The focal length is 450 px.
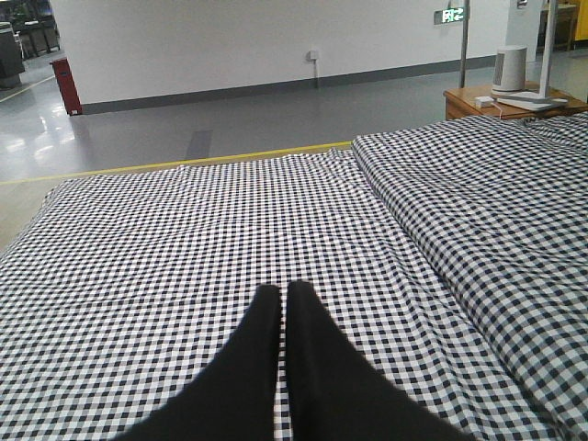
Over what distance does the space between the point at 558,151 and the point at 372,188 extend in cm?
44.9

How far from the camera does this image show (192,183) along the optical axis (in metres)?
1.410

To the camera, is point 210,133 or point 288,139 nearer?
point 288,139

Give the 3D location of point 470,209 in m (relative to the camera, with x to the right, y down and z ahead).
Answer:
(0.380, 0.018, 0.925)

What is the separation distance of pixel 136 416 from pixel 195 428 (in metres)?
0.677

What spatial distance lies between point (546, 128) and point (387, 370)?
107.6cm

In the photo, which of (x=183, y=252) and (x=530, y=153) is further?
(x=530, y=153)

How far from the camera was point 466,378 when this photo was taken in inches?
25.34

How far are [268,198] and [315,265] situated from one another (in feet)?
1.189

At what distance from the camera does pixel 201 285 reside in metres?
0.915

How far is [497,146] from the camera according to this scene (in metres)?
1.193

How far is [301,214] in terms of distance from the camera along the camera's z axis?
3.741 feet

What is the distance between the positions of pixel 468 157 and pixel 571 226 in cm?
40.6

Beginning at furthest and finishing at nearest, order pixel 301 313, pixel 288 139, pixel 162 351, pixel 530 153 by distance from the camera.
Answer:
pixel 288 139 > pixel 530 153 > pixel 162 351 > pixel 301 313

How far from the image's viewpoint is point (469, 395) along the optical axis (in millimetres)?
616

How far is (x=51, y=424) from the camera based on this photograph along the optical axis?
650 mm

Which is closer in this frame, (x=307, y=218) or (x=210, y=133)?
(x=307, y=218)

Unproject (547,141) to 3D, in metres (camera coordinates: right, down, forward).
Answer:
(0.687, -0.157, 1.193)

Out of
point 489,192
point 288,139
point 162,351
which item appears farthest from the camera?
point 288,139

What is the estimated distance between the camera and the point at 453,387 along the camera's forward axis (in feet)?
2.040

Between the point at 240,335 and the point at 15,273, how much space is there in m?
1.137

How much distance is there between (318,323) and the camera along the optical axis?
0.094 m

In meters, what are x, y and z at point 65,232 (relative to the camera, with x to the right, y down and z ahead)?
(-0.568, 0.083, 1.199)
